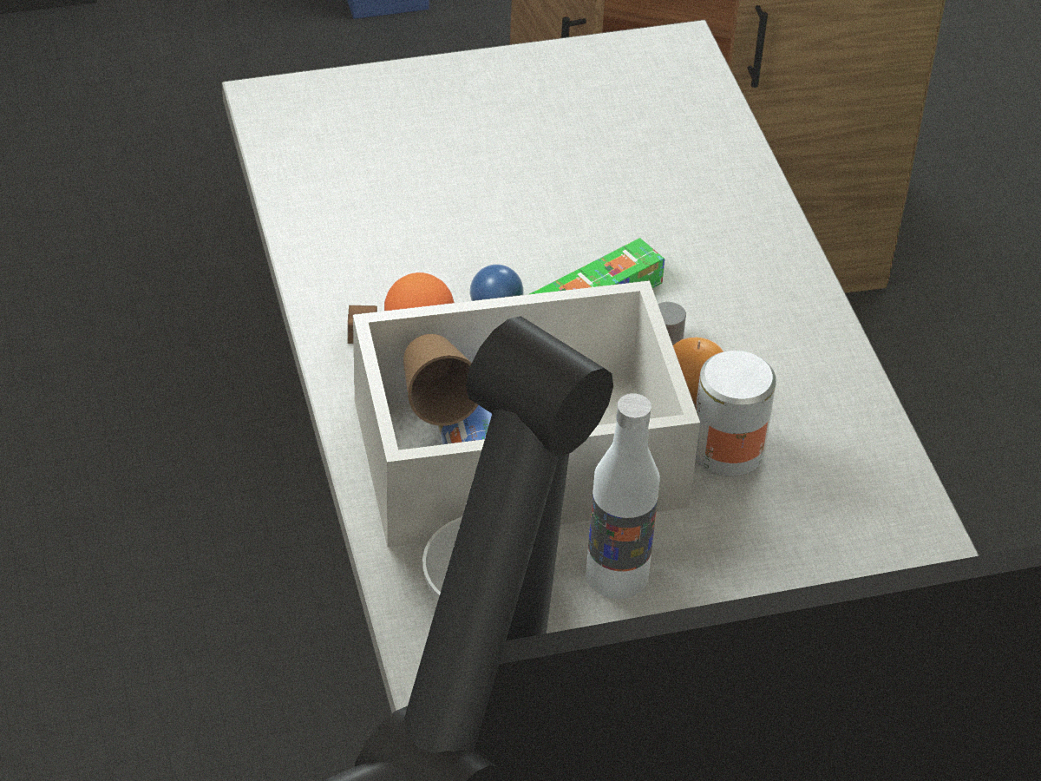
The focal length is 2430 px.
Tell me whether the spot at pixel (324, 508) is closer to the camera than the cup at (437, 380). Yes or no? No.
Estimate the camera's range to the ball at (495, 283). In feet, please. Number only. 8.3
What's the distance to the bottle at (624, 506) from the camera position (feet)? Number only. 7.2
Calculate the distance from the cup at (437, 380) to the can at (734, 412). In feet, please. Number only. 1.0
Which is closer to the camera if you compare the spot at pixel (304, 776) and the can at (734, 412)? can at (734, 412)
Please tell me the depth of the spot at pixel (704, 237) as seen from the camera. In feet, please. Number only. 8.8
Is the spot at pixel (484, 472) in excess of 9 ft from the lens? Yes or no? No.
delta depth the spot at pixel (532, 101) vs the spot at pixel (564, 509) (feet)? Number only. 1.6
